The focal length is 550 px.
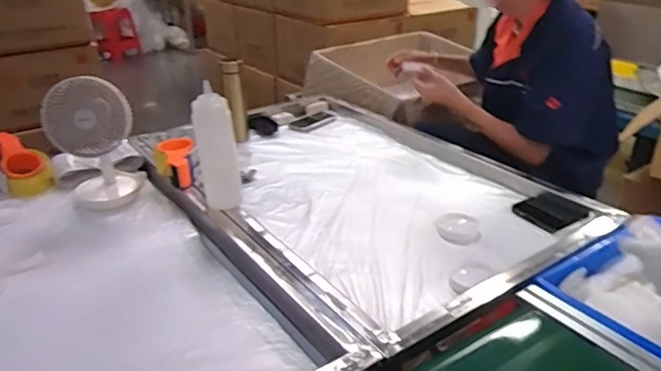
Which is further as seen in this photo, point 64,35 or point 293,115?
point 64,35

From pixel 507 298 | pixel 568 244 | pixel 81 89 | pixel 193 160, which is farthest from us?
pixel 193 160

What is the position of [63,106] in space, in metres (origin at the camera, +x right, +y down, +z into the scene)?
(-0.519, -0.154, 1.062)

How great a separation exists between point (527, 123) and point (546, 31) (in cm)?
21.9

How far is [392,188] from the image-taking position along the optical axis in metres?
1.222

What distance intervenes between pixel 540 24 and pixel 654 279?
74.6 cm

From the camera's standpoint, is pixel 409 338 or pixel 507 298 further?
pixel 507 298

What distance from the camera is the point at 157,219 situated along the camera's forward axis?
3.632ft

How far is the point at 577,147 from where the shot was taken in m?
1.310

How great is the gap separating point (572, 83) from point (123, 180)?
1.054 meters

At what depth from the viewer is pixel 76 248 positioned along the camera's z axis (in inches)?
39.65

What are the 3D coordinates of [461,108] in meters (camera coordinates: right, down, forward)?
(0.336, -0.199, 1.398)

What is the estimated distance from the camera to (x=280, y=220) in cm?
108.8

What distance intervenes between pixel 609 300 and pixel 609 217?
0.869ft

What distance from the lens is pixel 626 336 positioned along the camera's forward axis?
75.3 cm

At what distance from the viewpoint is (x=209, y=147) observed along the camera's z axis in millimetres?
1028

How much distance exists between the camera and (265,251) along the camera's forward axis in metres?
0.938

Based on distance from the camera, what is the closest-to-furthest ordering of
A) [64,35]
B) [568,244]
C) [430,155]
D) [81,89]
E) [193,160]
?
[568,244] → [81,89] → [193,160] → [430,155] → [64,35]

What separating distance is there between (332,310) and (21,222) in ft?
2.318

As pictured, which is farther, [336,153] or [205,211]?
[336,153]

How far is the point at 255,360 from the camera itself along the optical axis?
2.448 feet

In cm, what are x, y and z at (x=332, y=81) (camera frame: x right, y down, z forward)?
(0.6, -35.3, 185.3)

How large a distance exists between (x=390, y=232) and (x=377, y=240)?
0.038m
